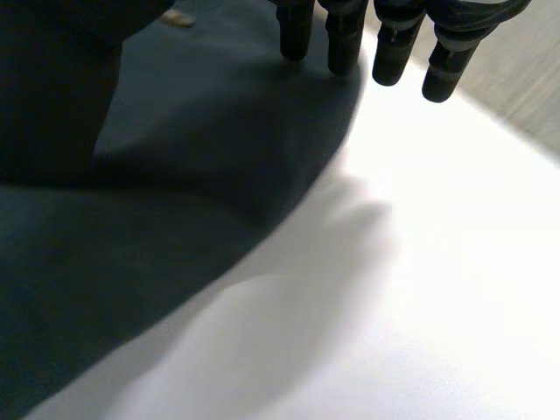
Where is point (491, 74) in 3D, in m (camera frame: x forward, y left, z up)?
(0.534, -0.335, 0.207)

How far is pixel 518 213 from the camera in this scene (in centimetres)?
28.9

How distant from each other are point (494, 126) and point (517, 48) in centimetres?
12.7

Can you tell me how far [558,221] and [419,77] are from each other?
12.26 inches

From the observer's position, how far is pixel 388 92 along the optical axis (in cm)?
40.9

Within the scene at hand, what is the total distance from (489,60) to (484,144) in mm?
233

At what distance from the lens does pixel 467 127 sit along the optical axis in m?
0.423

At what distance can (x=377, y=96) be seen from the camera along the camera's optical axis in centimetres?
37.8

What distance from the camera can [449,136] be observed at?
14.40 inches

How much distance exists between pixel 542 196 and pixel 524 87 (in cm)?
25.2

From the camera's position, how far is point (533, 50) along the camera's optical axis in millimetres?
488

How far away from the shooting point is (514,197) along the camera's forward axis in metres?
0.309

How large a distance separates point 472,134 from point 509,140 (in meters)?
0.093

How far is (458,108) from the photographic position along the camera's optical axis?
0.477 meters

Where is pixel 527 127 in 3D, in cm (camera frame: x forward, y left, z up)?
(50.9, -37.3, 11.9)

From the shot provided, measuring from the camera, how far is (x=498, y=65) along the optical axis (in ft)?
1.720

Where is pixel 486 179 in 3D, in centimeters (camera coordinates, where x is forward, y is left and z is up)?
(31.5, -19.4, 2.5)
